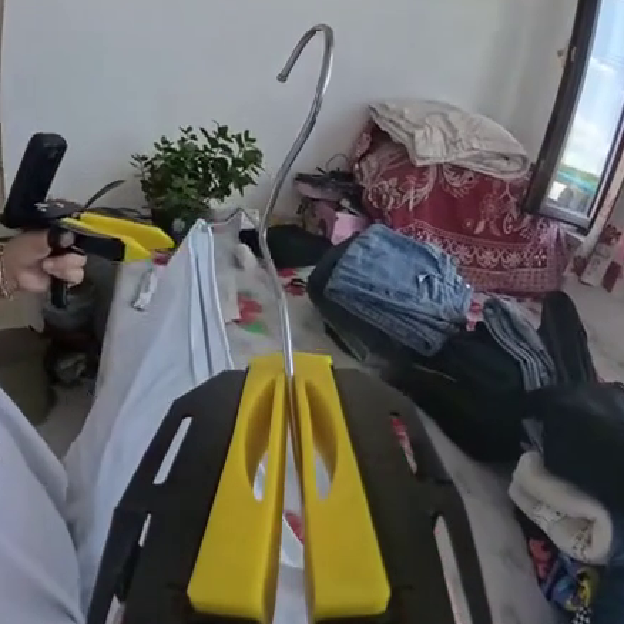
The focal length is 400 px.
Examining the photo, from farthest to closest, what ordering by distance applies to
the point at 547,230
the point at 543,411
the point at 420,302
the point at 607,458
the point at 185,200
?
the point at 547,230 > the point at 185,200 > the point at 420,302 > the point at 543,411 > the point at 607,458

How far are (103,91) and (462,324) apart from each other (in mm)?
1734

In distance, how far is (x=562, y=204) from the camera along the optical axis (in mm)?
1926

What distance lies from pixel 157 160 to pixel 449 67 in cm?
164.4

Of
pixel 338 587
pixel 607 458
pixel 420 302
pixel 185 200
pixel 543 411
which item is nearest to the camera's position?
pixel 338 587

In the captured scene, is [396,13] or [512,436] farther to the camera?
[396,13]

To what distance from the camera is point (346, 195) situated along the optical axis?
186.2cm

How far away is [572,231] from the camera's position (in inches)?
78.03

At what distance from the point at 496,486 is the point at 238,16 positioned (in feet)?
6.693

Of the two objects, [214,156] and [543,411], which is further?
[214,156]

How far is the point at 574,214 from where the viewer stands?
1.888m

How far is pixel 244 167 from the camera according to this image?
1.444 m

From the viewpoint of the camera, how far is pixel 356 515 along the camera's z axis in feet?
0.223

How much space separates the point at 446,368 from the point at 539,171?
135.4cm

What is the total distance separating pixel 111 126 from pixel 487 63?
79.90 inches

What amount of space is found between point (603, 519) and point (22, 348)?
2127 mm

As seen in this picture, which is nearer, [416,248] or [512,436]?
[512,436]

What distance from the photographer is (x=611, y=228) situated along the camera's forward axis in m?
1.710

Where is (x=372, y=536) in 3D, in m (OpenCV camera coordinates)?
(0.012, 0.040, 0.064)

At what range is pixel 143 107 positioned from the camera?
5.291ft

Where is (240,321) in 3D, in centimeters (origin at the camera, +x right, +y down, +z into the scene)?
(-22.2, 2.7, 122.0)

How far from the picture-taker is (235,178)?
1.459 metres

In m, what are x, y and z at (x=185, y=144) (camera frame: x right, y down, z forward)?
(-0.464, -0.647, 1.416)
